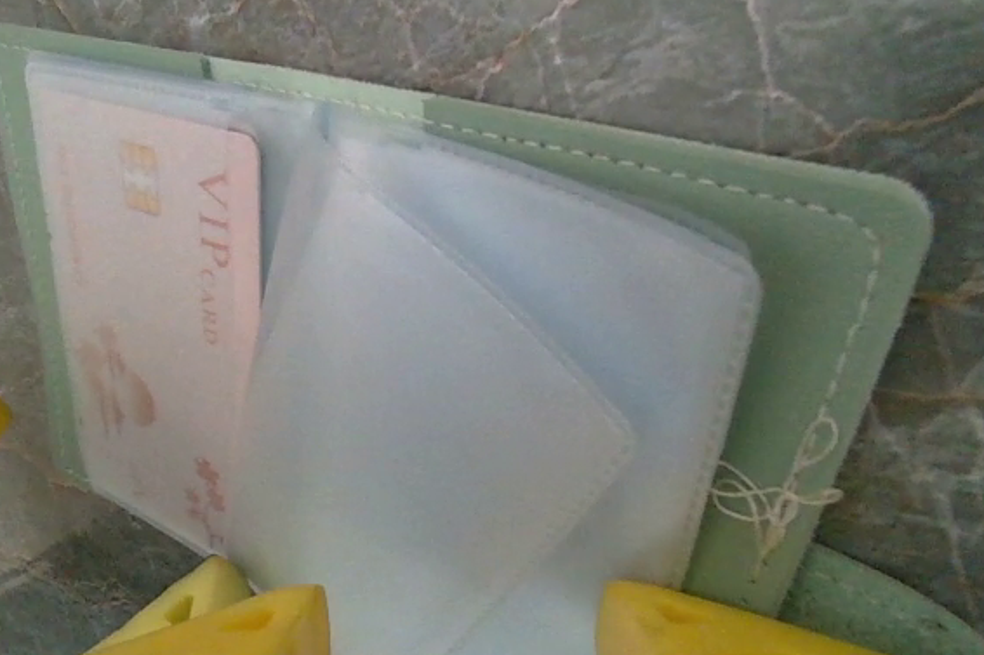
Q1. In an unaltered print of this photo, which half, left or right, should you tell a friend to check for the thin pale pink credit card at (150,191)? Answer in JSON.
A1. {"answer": "left"}

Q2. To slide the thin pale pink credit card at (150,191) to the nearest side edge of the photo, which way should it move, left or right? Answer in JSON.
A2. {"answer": "left"}

